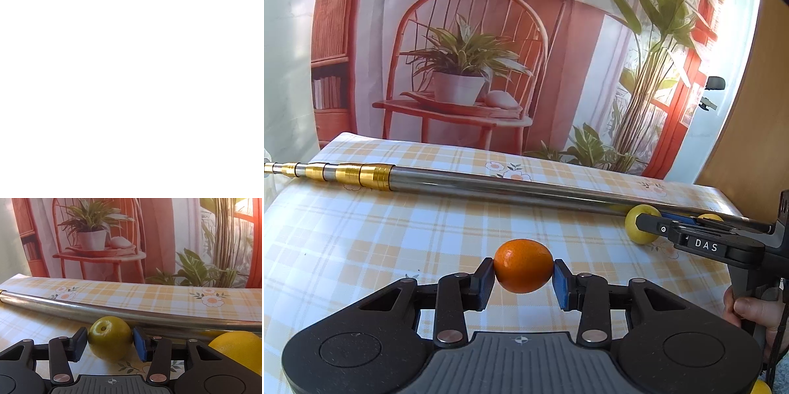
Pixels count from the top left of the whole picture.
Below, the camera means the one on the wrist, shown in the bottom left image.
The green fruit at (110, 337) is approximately 4 centimeters in width.
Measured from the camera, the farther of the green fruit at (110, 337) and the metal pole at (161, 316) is the metal pole.
